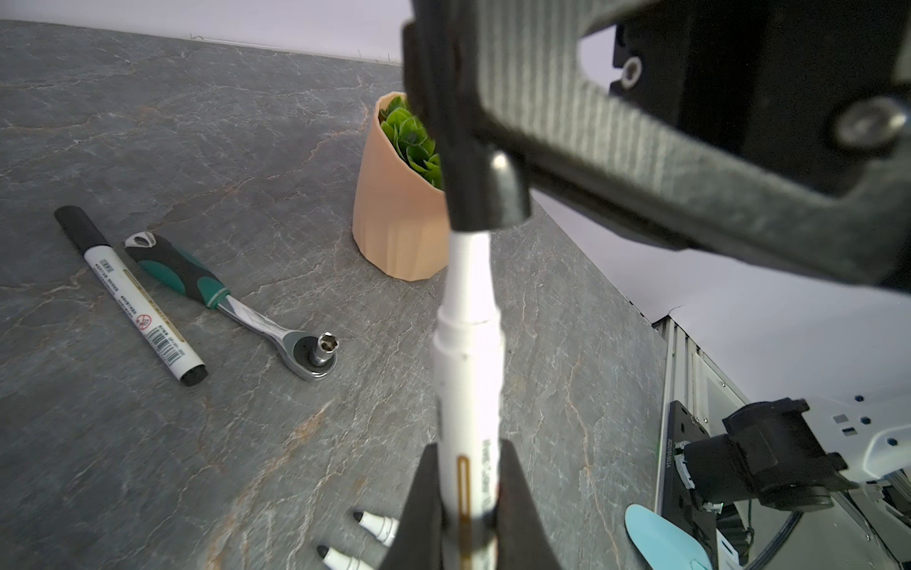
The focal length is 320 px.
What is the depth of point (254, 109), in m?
0.36
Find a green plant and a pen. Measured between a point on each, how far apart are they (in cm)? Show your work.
Green plant: at (406, 133), depth ≈ 25.9 cm
Pen: at (466, 461), depth ≈ 5.9 cm
Gap in the image plane ≈ 14.9 cm
Depth gap = 25.9 − 5.9 = 20.0 cm
Straight-line distance = √(gap in the image plane² + depth gap²) = √(14.9² + 20.0²) = 24.9 cm
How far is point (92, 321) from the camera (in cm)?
19.1
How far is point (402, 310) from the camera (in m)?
0.31
